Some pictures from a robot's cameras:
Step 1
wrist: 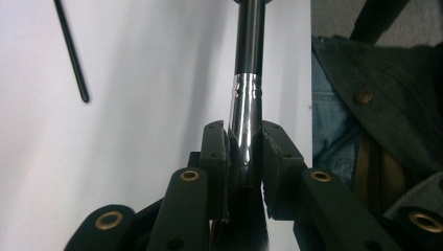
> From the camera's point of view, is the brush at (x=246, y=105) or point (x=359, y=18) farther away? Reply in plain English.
Point (x=359, y=18), by depth.
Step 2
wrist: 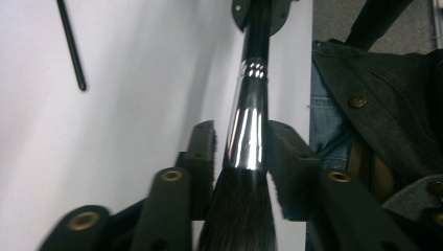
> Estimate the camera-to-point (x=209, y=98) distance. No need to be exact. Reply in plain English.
19 centimetres or so.
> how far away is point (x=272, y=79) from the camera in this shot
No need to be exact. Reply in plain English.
20 centimetres, roughly.
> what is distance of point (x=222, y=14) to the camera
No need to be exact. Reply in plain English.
21 centimetres.
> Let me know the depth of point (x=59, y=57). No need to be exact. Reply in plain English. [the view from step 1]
20 centimetres, roughly.
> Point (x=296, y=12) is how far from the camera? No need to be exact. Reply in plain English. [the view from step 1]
Roughly 21 centimetres from the viewpoint.
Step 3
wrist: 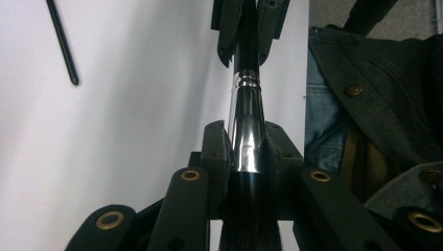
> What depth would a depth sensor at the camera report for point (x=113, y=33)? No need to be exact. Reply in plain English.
Roughly 19 centimetres from the viewpoint.
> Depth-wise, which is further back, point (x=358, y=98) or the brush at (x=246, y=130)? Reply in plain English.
The more distant is point (x=358, y=98).
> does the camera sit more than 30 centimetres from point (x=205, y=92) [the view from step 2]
No.
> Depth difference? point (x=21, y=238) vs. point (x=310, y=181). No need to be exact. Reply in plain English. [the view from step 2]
Point (x=21, y=238) sits 9 centimetres further back.
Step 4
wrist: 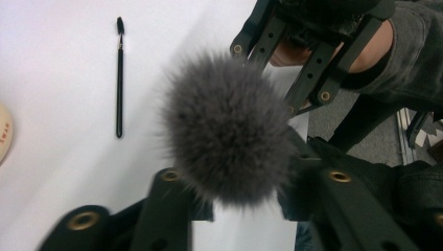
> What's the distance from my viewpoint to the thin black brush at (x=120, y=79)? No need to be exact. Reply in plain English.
25 centimetres from the camera.
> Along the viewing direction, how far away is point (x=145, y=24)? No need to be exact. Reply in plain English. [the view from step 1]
Depth: 21 centimetres.
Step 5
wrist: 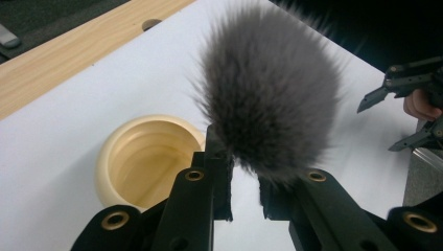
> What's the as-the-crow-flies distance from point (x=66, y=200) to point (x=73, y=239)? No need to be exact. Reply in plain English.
Approximately 4 centimetres.
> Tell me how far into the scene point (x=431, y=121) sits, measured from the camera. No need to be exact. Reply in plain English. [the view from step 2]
24 centimetres from the camera.
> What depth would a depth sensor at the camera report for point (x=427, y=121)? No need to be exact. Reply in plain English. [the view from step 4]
110 centimetres from the camera.
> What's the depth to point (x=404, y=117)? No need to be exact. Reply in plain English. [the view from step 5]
The depth is 44 centimetres.
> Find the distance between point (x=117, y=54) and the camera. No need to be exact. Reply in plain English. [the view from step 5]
Looks like 36 centimetres.
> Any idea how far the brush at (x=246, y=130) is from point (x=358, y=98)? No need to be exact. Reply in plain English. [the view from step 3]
About 24 centimetres, straight-line.
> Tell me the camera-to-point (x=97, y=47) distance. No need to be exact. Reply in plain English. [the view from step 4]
Close to 27 centimetres.
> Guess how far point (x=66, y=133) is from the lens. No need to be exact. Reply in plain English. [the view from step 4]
21 centimetres, roughly.
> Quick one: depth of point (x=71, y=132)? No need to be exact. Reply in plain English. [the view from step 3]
About 18 centimetres.
